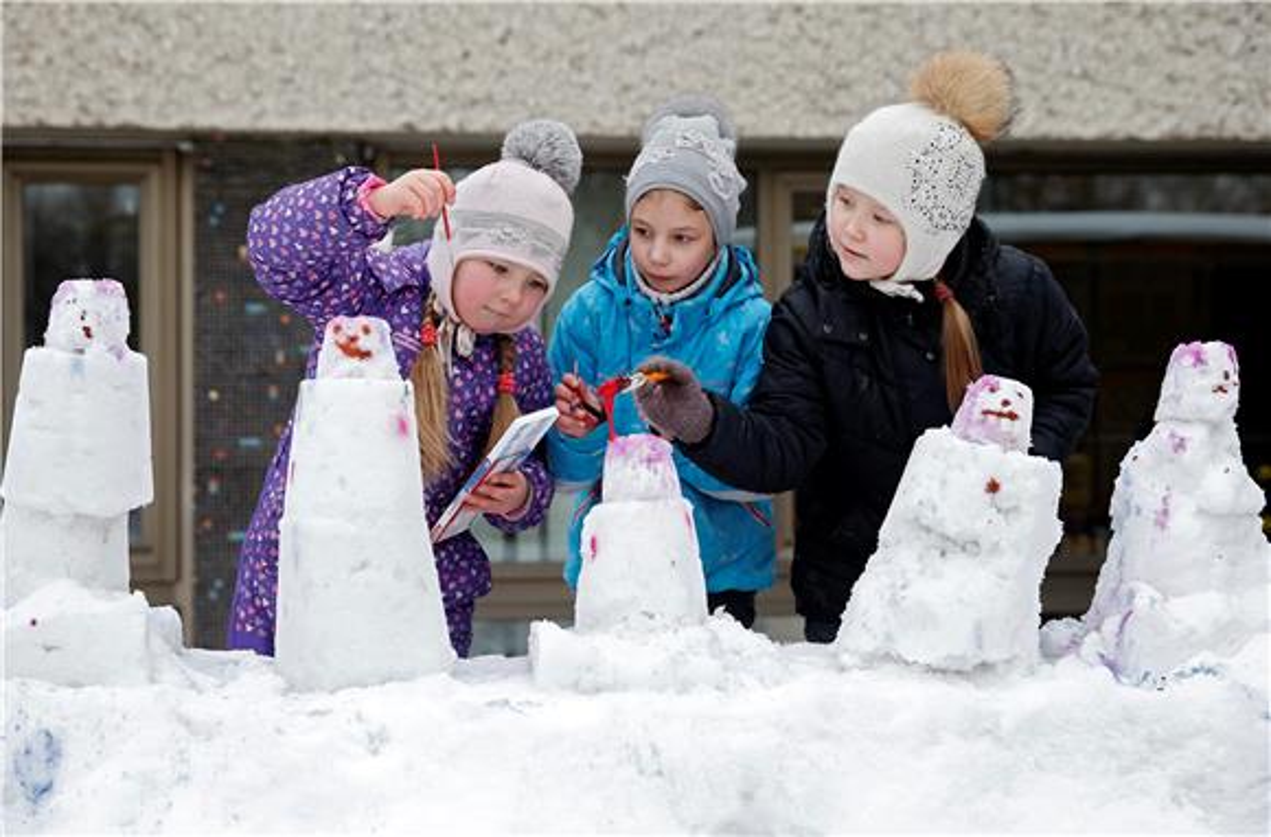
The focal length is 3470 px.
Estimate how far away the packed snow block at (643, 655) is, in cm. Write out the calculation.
Opposite edges: (528, 658), (782, 649)
Real span ≈ 30.2 cm
Span in pixels = sqrt((782 - 528)^2 + (658 - 649)^2) = 254 px
Depth = focal length * real span / span in pixels = 3470 * 30.2 / 254 = 412.6 cm
